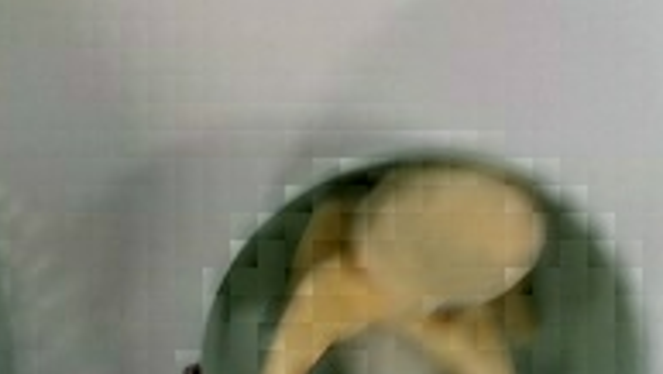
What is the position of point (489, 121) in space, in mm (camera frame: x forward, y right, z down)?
(343, 50, -21)

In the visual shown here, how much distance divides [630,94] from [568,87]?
1.9 centimetres

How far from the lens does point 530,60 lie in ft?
1.125

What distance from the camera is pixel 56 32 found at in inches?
13.37

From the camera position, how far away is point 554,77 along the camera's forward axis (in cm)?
34.3

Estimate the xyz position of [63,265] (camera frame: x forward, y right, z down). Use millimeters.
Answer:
(338, -87, 26)

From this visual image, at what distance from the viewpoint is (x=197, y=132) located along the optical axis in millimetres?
341

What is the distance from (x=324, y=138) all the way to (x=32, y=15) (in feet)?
0.336

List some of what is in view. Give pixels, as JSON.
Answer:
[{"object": "banana", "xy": [417, 279]}]

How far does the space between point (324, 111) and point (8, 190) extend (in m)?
0.105

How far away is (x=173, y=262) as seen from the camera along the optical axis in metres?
0.340

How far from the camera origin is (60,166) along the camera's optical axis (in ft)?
1.111

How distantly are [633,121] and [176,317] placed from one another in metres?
0.158

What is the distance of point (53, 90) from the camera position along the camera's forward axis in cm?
33.9

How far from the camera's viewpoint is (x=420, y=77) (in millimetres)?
342
